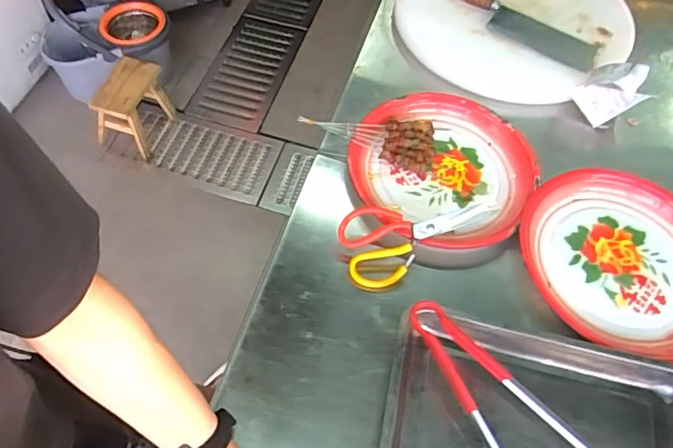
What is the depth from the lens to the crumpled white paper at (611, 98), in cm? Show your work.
Edges: (578, 108), (649, 66)
Actual size across the view ≈ 14.6 cm
Apparent size = √((649 − 578)² + (108 − 66)²) = 82 px
Focal length ≈ 540 px
Distance = focal length × actual size / apparent size = 540 × 14.6 / 82 = 96.1 cm
